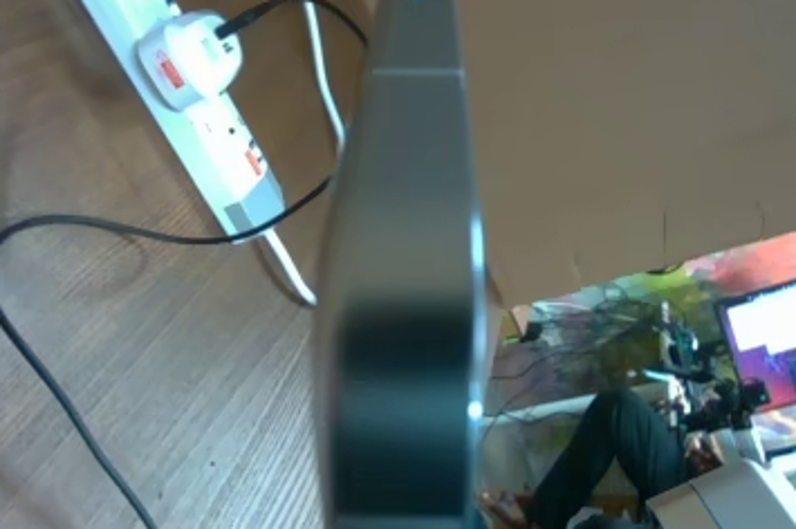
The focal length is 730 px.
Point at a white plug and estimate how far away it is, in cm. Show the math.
Location: (191, 59)
Edges: (150, 77), (232, 36)
Apparent span = √((232 − 150)² + (77 − 36)²) = 92 px
Physical span ≈ 5.9 cm
Depth = focal length × physical span ÷ apparent span = 730 × 5.9 ÷ 92 = 46.8 cm
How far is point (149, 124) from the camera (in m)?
0.468
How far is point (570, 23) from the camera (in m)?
0.785
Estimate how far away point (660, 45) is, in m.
0.778
